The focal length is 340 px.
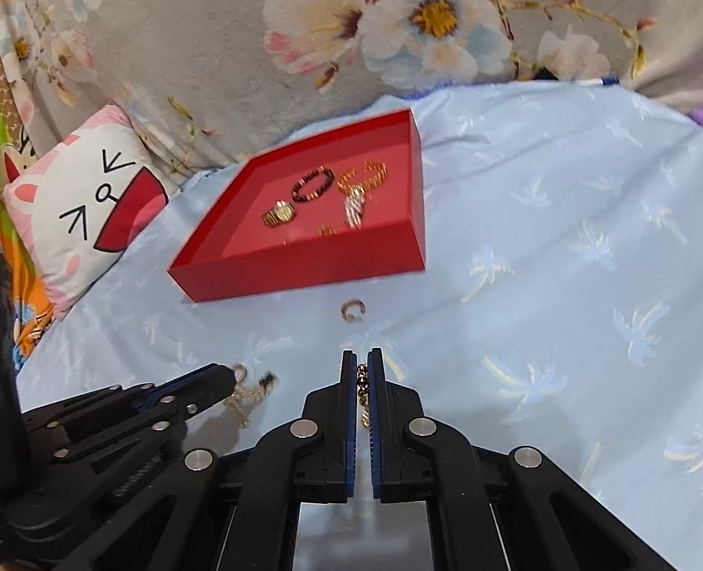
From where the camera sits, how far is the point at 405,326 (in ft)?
0.72

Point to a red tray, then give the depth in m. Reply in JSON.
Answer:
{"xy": [307, 269], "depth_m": 0.265}

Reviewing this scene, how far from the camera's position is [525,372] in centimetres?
16.5

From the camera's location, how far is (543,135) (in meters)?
0.31

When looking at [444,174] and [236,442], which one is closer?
[236,442]

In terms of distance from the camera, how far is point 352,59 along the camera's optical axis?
0.44 meters

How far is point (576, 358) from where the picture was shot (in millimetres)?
156

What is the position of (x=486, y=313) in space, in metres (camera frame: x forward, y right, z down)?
(0.202, 0.085, 0.018)

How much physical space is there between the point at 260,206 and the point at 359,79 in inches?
10.34

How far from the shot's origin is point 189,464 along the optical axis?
6.2 cm

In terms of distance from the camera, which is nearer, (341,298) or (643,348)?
(643,348)

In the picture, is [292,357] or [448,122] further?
[448,122]

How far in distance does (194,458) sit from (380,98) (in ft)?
1.83

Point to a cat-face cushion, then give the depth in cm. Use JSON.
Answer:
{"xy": [88, 207], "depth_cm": 48.0}

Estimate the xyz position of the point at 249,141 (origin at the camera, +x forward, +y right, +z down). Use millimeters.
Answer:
(585, -198, -275)

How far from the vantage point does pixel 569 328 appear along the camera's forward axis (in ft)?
0.56

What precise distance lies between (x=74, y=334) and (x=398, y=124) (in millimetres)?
575

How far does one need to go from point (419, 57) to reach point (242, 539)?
0.55 m

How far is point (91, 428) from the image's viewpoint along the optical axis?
125 mm

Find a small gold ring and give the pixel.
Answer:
(351,309)

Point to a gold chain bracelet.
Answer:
[362,392]
